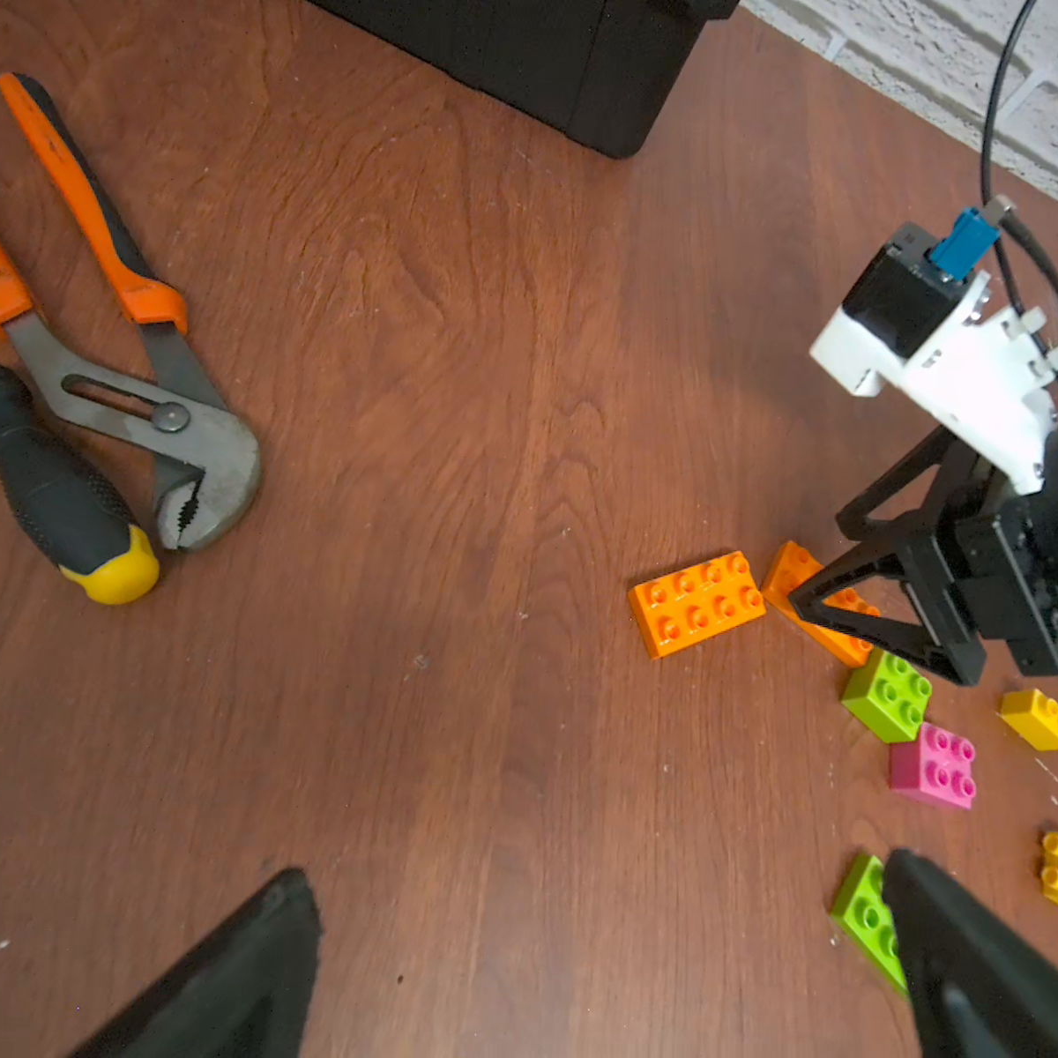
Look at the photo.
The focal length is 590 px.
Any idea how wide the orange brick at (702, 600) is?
About 1.3 inches.

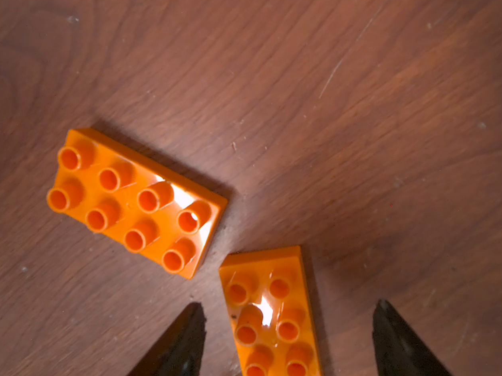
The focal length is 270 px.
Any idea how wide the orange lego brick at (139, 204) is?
About 1.4 inches.

